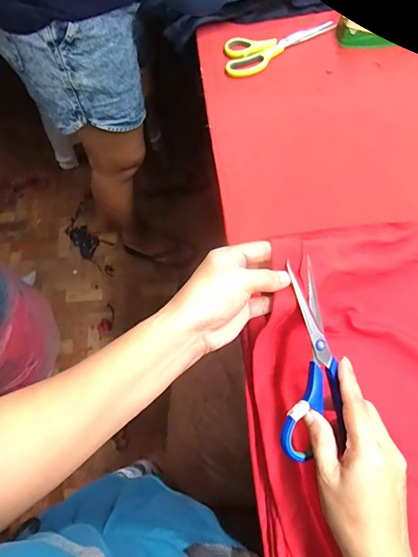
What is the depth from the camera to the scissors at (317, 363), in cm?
34.9
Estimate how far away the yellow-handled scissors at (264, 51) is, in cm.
64.6
